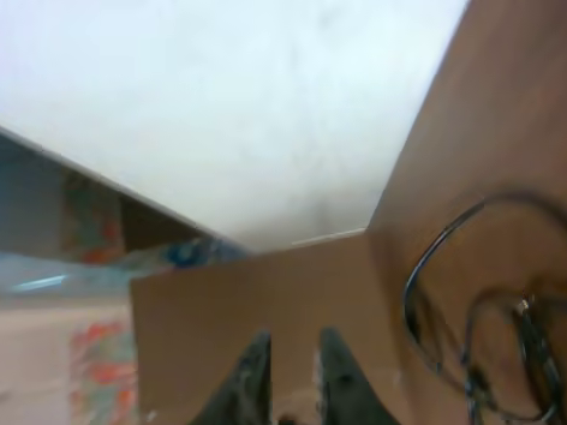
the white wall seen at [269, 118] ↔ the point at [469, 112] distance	19.1 centimeters.
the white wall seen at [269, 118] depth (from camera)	40.6 centimeters.
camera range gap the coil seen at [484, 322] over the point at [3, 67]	11.2 centimeters.
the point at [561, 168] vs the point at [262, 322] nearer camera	The point at [561, 168].
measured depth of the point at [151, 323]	117.9 centimeters.
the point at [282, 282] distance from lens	116.3 centimeters.
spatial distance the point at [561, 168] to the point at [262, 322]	101.6 centimeters.
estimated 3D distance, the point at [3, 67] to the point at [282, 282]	97.7 centimeters.
